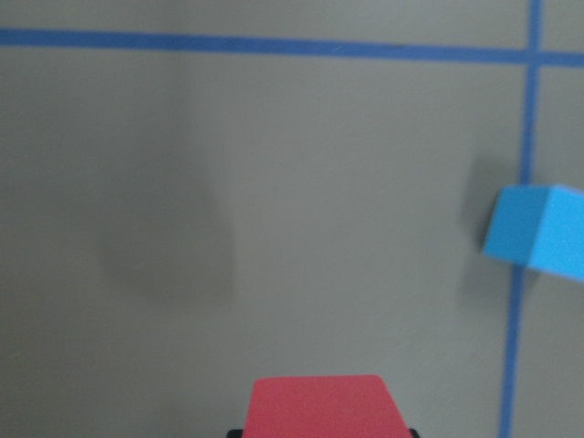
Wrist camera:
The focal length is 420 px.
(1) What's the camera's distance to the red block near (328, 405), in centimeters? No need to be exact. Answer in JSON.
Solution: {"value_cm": 15}
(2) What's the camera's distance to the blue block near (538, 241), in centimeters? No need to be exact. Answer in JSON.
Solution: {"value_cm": 25}
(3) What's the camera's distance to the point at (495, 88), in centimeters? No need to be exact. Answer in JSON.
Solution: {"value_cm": 29}
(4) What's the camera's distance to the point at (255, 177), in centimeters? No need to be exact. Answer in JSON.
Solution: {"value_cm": 28}
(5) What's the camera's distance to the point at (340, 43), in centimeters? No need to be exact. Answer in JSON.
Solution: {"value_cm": 28}
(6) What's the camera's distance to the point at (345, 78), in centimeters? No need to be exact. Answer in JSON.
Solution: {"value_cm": 28}
